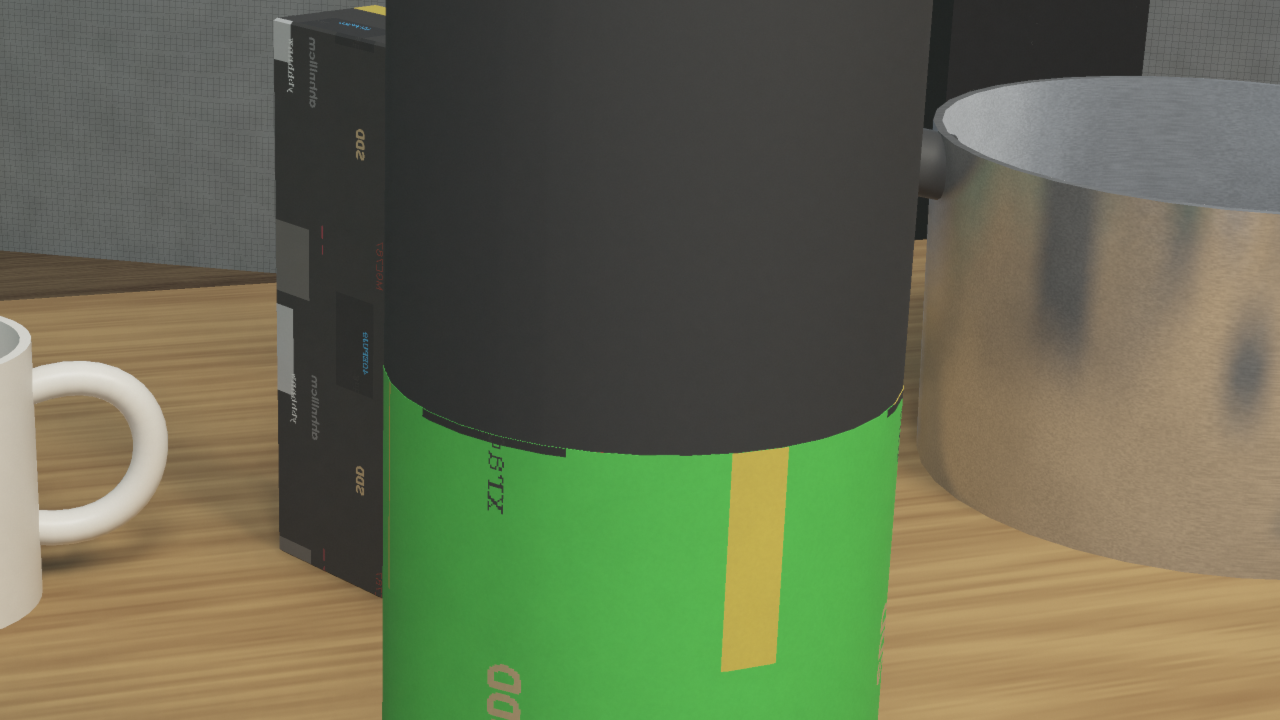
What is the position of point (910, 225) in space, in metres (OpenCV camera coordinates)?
(0.043, -0.022, 0.377)

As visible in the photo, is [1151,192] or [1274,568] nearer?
[1274,568]

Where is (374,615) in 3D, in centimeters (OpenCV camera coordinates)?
(-7.5, 7.2, 66.6)

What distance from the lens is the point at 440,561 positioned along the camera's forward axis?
0.378m

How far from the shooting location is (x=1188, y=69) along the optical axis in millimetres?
3263

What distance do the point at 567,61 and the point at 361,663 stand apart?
32.8 centimetres

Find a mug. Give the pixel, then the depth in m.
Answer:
[21,463], 0.644 m

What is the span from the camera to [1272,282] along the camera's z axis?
2.240 feet

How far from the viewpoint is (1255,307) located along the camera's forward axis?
0.686 m

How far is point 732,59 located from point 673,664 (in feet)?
0.316

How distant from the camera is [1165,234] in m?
0.687

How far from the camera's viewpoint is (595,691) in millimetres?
370

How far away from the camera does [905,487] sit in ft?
2.547

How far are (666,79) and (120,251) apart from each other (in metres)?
3.360

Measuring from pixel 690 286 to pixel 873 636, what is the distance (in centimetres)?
8.0

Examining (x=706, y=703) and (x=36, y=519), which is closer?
(x=706, y=703)

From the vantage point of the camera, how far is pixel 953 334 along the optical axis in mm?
759

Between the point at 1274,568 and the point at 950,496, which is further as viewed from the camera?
the point at 950,496
